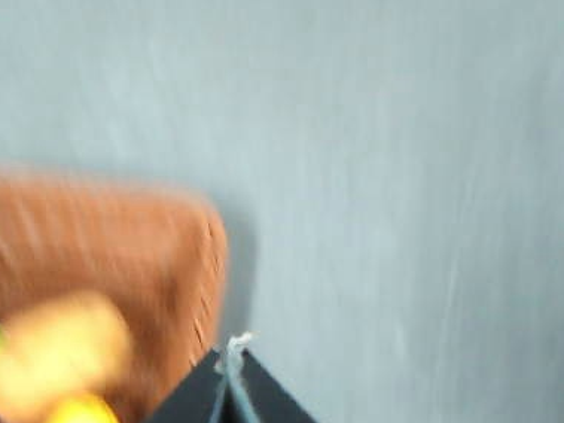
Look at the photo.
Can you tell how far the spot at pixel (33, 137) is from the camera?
0.525 metres
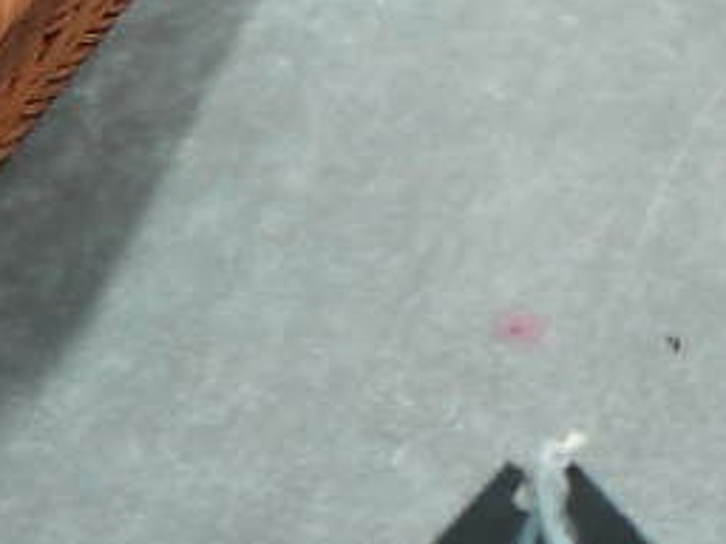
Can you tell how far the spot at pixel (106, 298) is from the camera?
0.321 metres
